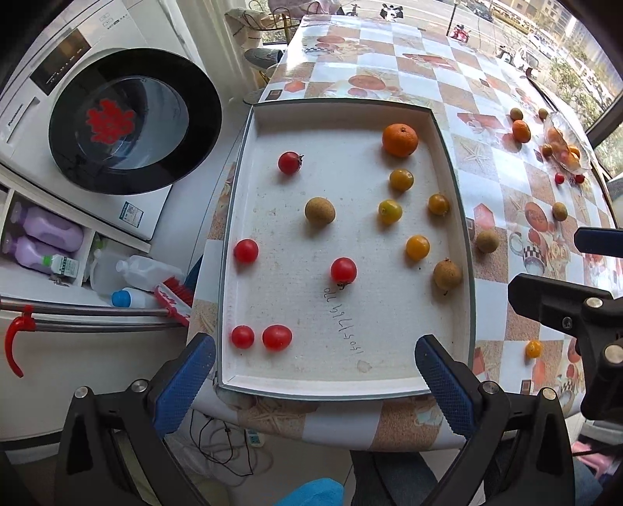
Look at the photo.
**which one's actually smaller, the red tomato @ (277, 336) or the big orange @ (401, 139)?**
the red tomato

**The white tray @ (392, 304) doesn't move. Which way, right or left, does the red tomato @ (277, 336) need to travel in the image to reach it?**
right

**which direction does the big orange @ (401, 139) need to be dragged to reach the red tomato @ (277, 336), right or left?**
left

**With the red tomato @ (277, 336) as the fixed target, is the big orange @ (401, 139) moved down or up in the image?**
down

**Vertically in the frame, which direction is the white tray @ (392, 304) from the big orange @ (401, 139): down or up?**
down

